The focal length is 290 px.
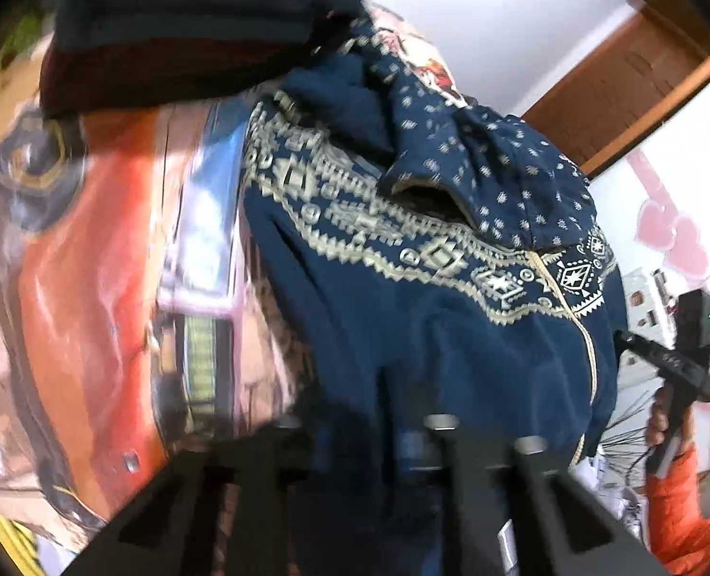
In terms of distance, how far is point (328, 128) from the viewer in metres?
0.19

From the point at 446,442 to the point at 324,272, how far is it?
0.09 meters

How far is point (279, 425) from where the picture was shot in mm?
79

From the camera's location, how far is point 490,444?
0.221 ft

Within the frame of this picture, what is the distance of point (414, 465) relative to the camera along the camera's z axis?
6.3cm

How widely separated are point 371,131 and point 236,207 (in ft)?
0.35

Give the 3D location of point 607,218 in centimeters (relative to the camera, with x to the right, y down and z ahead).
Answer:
(108.2, -30.7, 88.7)

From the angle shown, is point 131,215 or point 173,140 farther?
point 173,140

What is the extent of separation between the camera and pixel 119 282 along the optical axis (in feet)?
0.42

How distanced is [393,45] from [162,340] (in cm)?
71.8

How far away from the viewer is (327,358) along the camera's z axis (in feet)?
0.38

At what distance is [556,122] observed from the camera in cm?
137.5

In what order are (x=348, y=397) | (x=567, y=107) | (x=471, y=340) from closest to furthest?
(x=348, y=397) < (x=471, y=340) < (x=567, y=107)

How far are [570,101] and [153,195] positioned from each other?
2223mm

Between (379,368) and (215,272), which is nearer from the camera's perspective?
(379,368)

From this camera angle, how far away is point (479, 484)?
5.3cm

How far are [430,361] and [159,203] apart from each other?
185 mm

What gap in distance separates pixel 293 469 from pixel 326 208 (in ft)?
0.44

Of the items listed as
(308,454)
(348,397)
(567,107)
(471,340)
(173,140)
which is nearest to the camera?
(308,454)

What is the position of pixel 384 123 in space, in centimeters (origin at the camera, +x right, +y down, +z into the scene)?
(2.1, -11.8, 18.6)

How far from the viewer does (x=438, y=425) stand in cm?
7.8

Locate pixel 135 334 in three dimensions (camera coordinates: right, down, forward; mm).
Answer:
(-116, 24, 122)

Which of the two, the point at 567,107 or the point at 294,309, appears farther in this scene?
the point at 567,107
